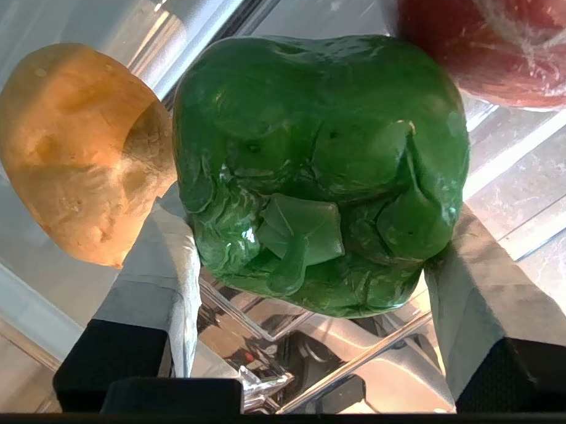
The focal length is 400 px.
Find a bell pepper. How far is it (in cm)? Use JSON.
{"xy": [321, 166], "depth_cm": 8.2}
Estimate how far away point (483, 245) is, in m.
0.092
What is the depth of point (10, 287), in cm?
15.8
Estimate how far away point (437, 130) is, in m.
0.079
